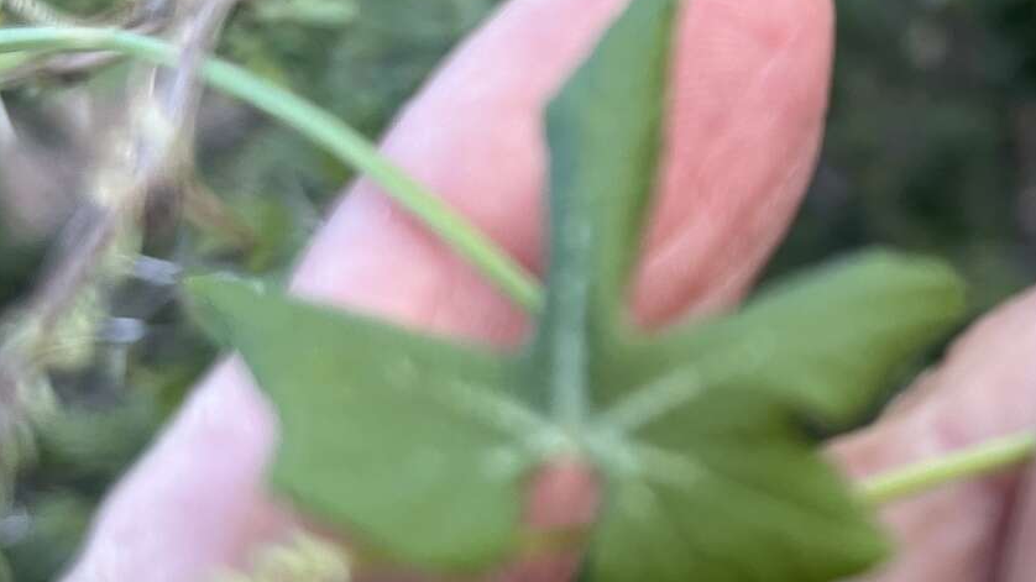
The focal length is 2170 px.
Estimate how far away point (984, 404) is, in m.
0.149
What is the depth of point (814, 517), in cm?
8.8
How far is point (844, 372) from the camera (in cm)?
8.9
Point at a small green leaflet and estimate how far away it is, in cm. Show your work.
Position in the image: (601, 389)
Edge pixels: (273, 405), (957, 314)
Span in the image = sqrt((957 - 273)**2 + (405 - 314)**2) = 690 px
Actual span ~ 2.9 cm
Depth = focal length * actual span / span in the image = 2170 * 2.9 / 690 = 9.1 cm
